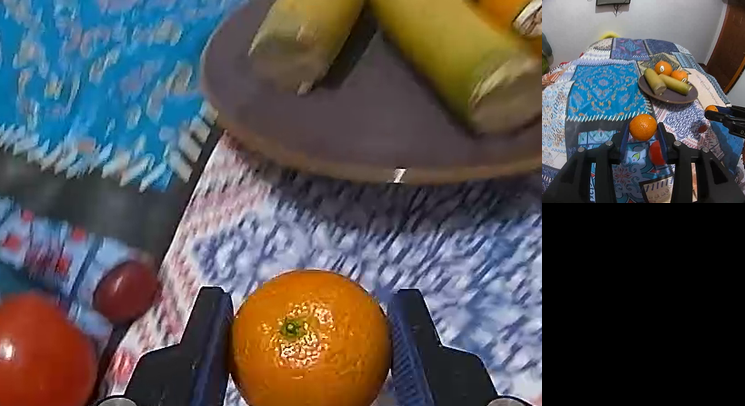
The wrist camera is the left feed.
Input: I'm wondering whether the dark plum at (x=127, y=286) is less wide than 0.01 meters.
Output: Nope
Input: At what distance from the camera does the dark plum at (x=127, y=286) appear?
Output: 20 centimeters
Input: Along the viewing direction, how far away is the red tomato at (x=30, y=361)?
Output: 17 centimeters
